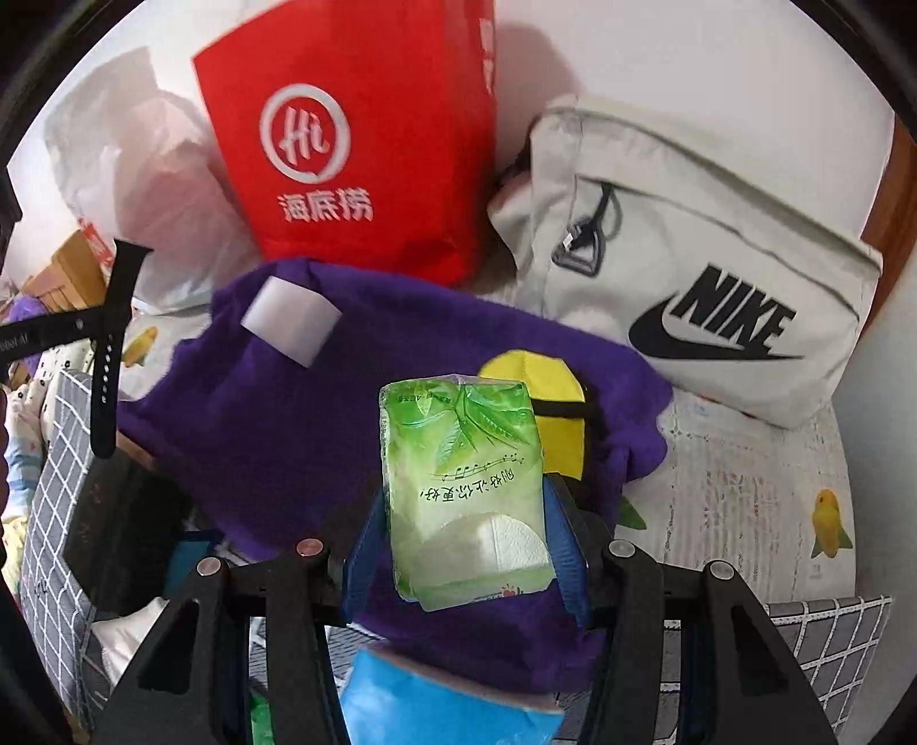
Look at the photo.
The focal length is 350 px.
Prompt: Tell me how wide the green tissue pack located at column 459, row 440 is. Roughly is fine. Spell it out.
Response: five centimetres

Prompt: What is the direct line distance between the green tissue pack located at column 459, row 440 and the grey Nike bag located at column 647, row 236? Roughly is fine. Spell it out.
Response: seventeen centimetres

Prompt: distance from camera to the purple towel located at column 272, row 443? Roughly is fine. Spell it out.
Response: twenty-one centimetres

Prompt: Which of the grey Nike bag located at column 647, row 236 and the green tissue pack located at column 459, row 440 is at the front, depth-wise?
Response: the green tissue pack

